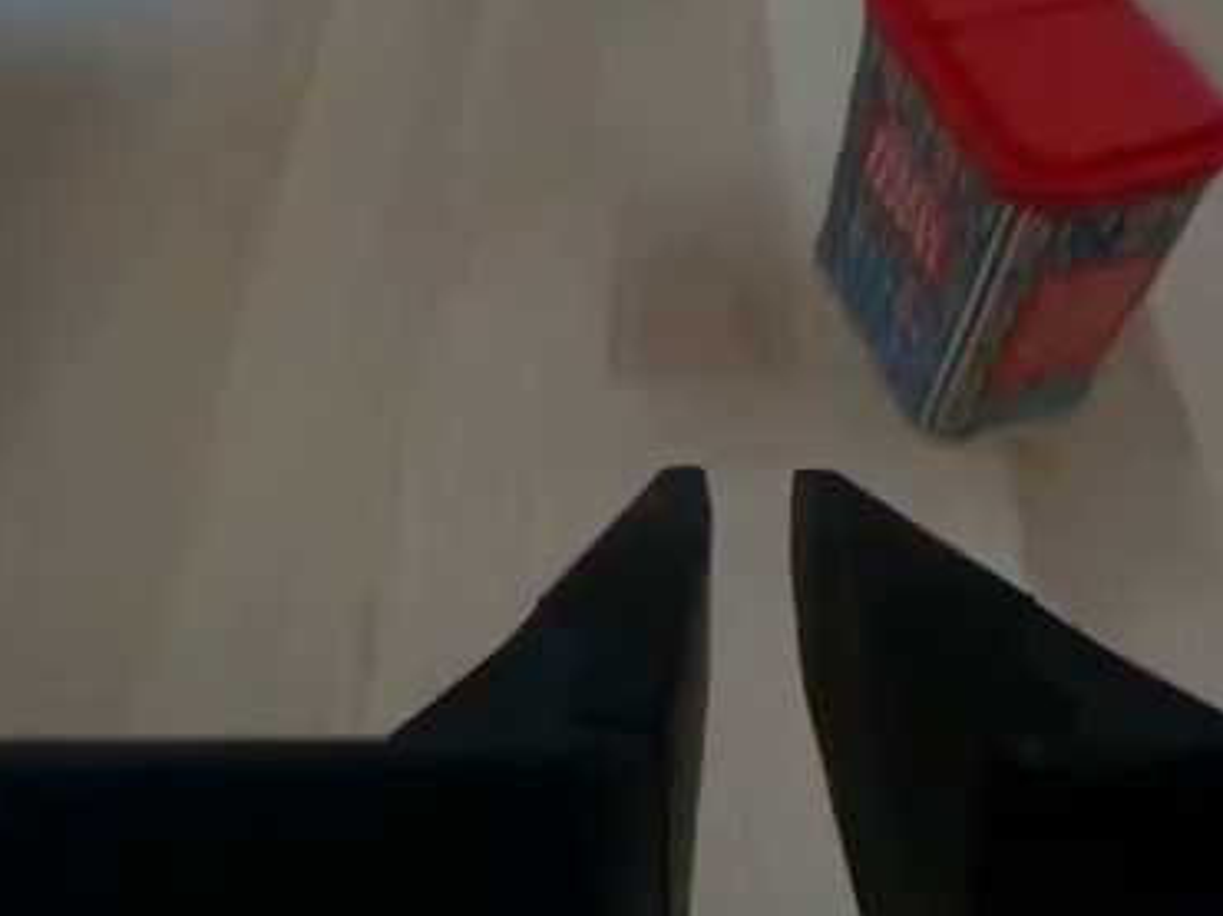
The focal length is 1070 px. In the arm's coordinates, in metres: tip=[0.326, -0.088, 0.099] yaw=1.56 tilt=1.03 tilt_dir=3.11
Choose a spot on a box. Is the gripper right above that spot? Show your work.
Box: pixel (1039, 127)
Going straight down, the gripper lands at: (697, 802)
Gap right in the picture ~ 0.052 m
Gap up in the picture ~ 0.080 m
Picture right, in the arm's axes = (cos(yaw), sin(yaw)) = (cos(1.56), sin(1.56)) = (0.011, 1.000)
Picture up, in the arm's axes = (-sin(yaw), cos(yaw)) = (-1.000, 0.011)
Move = gap right * picture right + gap up * picture up = 0.052 * (0.011, 1.000) + 0.080 * (-1.000, 0.011) = (-0.079, 0.053) m
Goal = tip + move = (0.326, -0.088) + (-0.079, 0.053) = (0.247, -0.035) m
Length of the move = sqrt((-0.079)**2 + 0.053**2) = 0.095 m
Lined up (within 0.02 m)? 0.095 >= 0.02, so no
